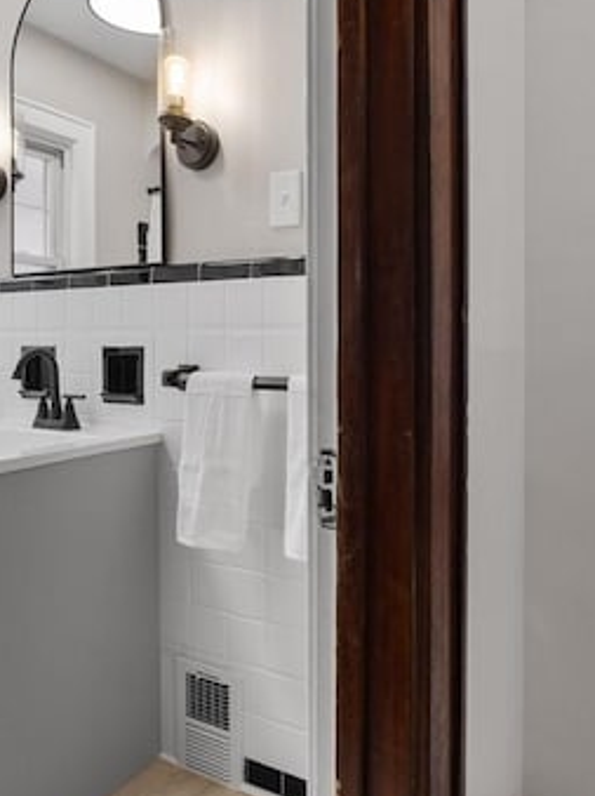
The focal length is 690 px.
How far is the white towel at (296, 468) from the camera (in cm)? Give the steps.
Endpoints: (298, 375), (295, 561)
True size ≈ 39.9 cm
Size in the image = √((298 − 295)² + (561 − 375)²) = 186 px
Distance from the camera = focal length × true size ÷ size in the image = 690 × 39.9 ÷ 186 = 148.0 cm
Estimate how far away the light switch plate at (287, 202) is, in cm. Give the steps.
Endpoints: (285, 170), (285, 228)
True size ≈ 13.8 cm
Size in the image = 228 − 170 = 58 px
Distance from the camera = focal length × true size ÷ size in the image = 690 × 13.8 ÷ 58 = 164.2 cm
